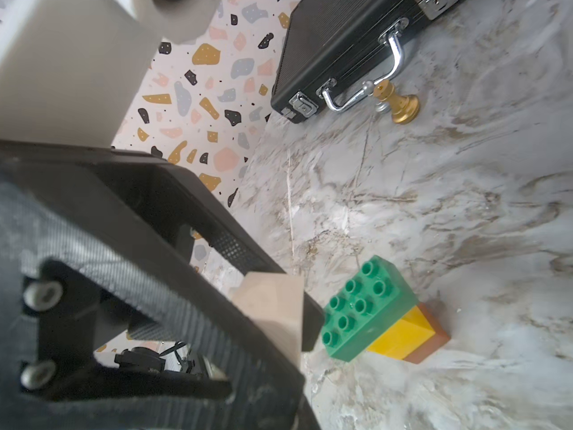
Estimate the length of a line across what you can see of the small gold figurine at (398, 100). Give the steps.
Actual size ≈ 4.8 cm
Endpoints: (383, 80), (413, 119)
Apparent size = √((413 − 383)² + (119 − 80)²) = 49 px
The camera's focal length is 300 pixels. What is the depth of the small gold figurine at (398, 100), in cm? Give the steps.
Distance = focal length × actual size ÷ apparent size = 300 × 4.8 ÷ 49 = 29.4 cm
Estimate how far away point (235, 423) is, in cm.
6.9
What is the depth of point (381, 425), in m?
0.234
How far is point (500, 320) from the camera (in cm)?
19.2
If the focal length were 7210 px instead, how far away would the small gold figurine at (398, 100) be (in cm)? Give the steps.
Distance = focal length × actual size ÷ apparent size = 7210 × 4.8 ÷ 49 = 706.3 cm
